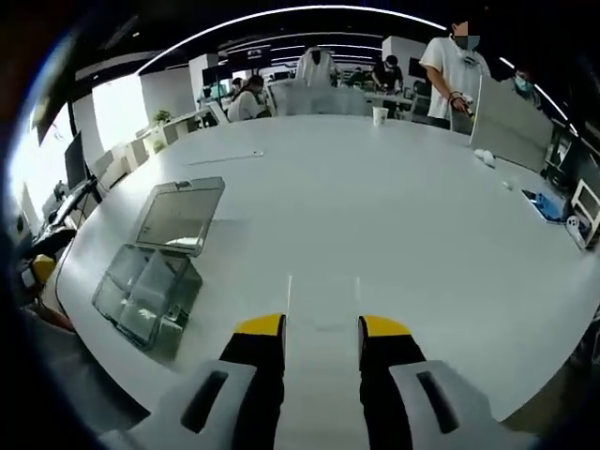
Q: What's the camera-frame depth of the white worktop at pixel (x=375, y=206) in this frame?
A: approximately 12.2 inches
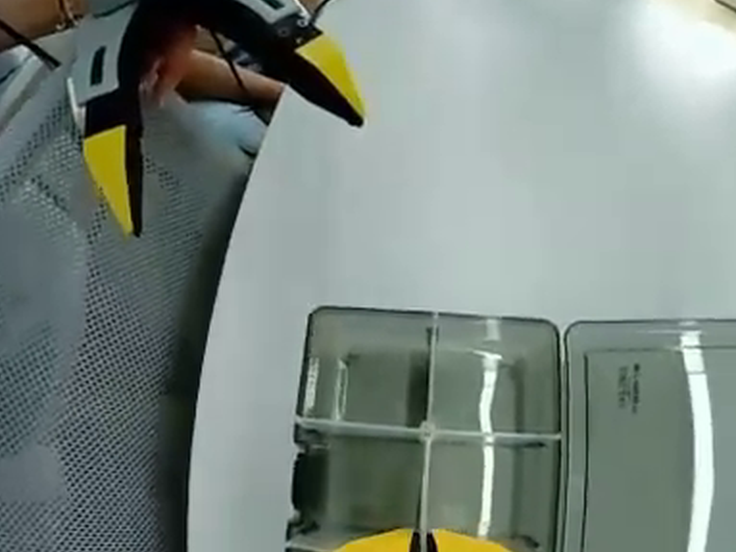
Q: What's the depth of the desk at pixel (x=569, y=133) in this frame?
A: approximately 11.3 inches
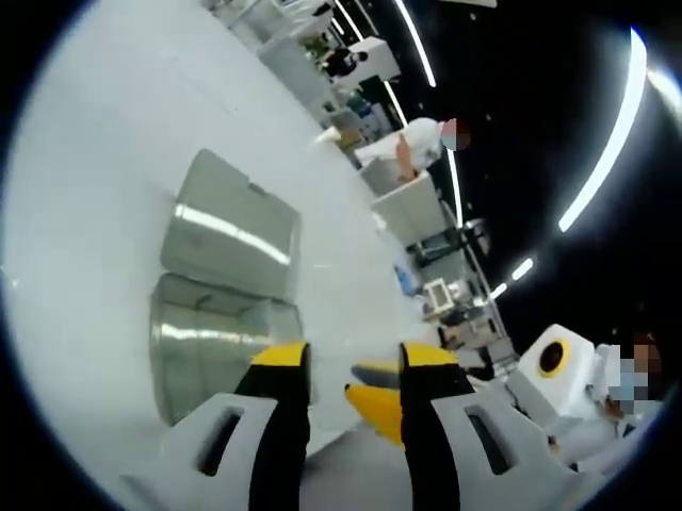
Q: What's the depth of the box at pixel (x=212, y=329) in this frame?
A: approximately 7.2 inches
